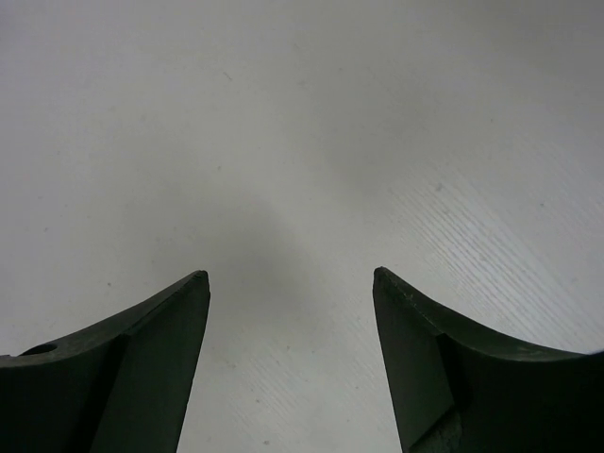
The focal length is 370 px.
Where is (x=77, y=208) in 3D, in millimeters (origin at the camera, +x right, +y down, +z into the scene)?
(-211, -20, 344)

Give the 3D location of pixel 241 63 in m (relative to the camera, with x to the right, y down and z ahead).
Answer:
(-0.055, -0.145, 0.325)

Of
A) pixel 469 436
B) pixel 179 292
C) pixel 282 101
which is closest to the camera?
pixel 469 436

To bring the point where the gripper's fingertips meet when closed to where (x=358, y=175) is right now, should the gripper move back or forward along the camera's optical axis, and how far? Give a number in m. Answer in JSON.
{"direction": "forward", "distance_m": 0.156}

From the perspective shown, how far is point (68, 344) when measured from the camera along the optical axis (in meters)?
0.08

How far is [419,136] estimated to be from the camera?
0.982 ft

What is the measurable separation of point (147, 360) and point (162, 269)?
253 millimetres

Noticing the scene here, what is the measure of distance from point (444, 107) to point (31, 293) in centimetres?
40.6

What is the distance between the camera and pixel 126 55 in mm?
343

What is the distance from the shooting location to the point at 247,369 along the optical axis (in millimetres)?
313

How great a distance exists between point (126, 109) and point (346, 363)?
298mm

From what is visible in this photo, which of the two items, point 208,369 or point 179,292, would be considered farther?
point 208,369

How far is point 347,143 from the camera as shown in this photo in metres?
0.31

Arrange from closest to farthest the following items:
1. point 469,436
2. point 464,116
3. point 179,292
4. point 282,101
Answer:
1. point 469,436
2. point 179,292
3. point 464,116
4. point 282,101

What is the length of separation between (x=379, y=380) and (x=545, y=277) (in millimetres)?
150

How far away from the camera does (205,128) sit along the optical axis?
1.075ft

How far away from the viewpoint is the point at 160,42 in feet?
1.11

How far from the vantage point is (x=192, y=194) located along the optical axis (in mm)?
327

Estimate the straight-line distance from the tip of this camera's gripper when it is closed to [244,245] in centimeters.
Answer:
17.5

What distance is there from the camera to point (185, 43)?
1.095 feet

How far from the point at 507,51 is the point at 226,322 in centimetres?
31.7

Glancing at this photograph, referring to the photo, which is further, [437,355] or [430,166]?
[430,166]

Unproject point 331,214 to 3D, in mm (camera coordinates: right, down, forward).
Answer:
(23, -12, 308)

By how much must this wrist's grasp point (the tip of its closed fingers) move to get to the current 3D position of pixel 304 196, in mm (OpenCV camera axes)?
(6, -46, 162)

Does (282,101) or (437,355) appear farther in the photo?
(282,101)

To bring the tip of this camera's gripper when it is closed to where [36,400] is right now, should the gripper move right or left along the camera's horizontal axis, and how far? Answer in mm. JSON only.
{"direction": "left", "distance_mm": 34}

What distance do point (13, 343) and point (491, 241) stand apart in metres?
0.44
